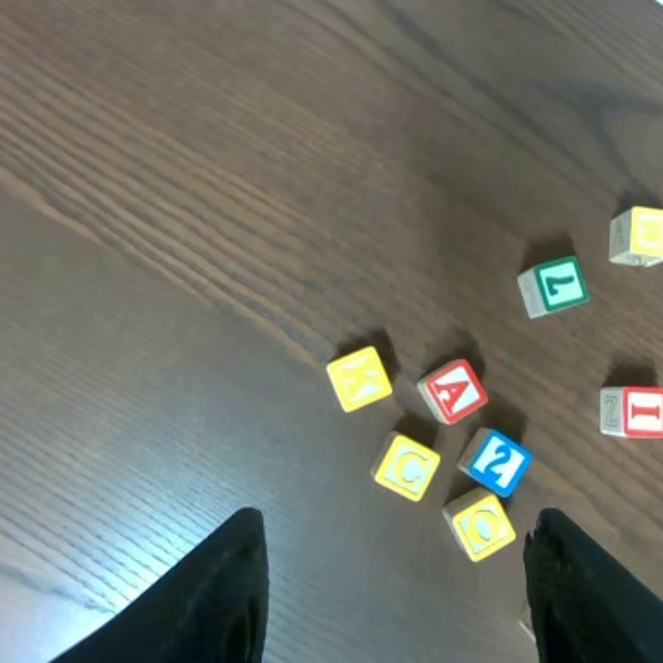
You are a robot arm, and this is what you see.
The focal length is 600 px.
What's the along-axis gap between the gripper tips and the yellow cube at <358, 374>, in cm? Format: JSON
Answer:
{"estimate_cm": 23.1}
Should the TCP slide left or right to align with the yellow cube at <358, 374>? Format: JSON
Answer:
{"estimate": "left"}
